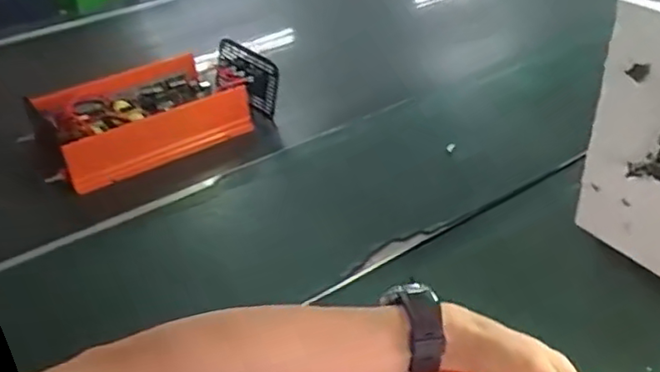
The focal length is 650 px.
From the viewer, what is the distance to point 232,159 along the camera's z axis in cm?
98.0

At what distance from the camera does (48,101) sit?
1.023 metres

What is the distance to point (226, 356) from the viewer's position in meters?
0.450

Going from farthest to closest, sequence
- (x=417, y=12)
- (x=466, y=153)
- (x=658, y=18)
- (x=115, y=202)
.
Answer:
(x=417, y=12) > (x=466, y=153) > (x=115, y=202) > (x=658, y=18)

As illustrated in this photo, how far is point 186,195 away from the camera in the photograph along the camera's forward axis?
90.1 centimetres

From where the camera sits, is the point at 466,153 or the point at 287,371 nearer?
the point at 287,371

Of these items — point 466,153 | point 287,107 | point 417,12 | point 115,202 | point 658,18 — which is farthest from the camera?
point 417,12

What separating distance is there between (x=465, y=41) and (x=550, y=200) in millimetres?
880

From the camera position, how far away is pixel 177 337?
17.63 inches

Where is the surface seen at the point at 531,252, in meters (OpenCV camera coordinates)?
(0.232, 0.076, 0.747)

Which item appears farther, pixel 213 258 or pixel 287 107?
pixel 287 107

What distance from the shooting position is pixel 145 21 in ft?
4.788

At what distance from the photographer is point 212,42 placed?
1.387 meters

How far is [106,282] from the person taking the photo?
88.0 centimetres

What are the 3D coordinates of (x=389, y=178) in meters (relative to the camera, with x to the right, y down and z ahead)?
(0.093, -0.012, 1.010)

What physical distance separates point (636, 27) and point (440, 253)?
0.330m

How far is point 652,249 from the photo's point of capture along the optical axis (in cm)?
69.8

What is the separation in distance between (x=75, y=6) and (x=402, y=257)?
1254 millimetres

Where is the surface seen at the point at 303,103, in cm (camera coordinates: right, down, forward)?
(-4.6, -14.4, 113.8)

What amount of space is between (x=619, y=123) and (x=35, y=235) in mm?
698

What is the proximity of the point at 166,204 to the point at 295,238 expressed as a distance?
0.186 metres

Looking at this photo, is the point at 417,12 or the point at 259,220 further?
the point at 417,12

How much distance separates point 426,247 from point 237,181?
278 millimetres
